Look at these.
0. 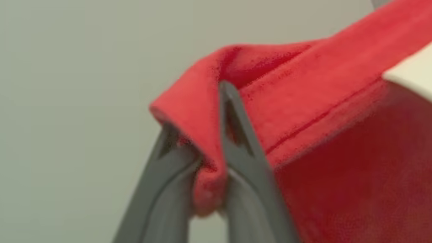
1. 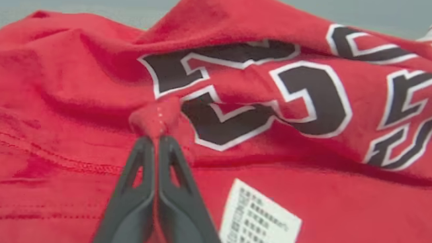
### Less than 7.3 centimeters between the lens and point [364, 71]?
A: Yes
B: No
B

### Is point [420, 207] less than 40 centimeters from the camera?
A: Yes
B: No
A

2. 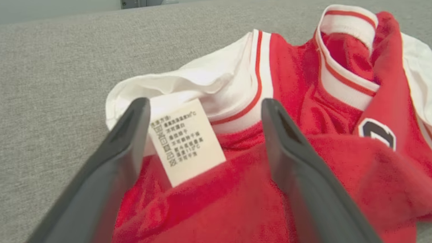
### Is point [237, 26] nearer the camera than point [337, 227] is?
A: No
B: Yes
A

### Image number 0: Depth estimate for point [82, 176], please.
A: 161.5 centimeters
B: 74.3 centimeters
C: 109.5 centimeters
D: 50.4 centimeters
D

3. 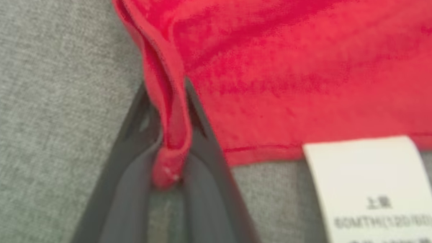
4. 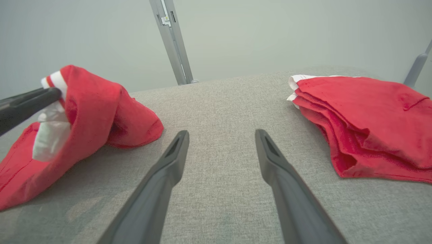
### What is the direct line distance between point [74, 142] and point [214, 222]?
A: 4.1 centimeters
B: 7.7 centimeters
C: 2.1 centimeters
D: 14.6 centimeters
D

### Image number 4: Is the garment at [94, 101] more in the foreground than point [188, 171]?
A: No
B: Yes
B

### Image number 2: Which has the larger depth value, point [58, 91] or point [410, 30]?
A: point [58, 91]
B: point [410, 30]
B

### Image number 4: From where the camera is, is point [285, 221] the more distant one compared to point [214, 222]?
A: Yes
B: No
B

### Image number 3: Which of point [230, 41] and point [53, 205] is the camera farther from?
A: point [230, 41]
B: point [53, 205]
A

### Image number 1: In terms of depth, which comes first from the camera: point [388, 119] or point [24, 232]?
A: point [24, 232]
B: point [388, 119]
A

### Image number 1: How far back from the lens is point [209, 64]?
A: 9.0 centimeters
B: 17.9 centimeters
B

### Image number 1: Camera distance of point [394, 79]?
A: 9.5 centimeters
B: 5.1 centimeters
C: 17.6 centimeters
C

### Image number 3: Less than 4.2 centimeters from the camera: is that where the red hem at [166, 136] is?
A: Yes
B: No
B

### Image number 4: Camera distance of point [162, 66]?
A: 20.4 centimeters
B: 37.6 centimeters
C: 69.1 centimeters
C

